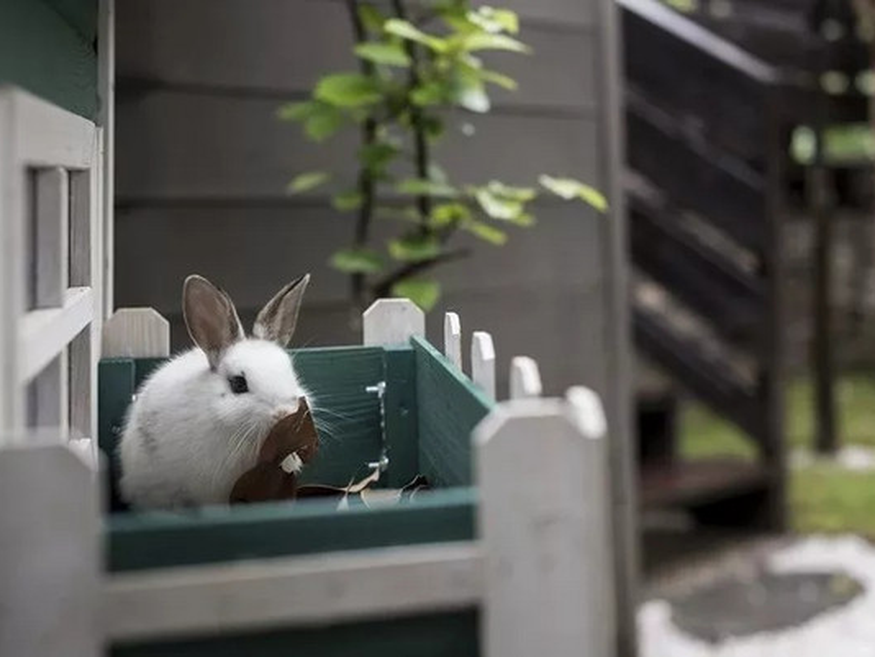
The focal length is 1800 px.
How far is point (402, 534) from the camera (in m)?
1.368
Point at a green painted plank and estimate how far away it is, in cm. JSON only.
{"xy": [284, 531], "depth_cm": 134.5}
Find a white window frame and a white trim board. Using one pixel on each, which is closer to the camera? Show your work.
White window frame: pixel (59, 259), depth ≈ 160.3 cm
White trim board: pixel (294, 592), depth ≈ 132.9 cm
Depths: 132.9 < 160.3
Closer to the camera: white trim board
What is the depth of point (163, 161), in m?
2.355
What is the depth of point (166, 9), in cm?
227.3
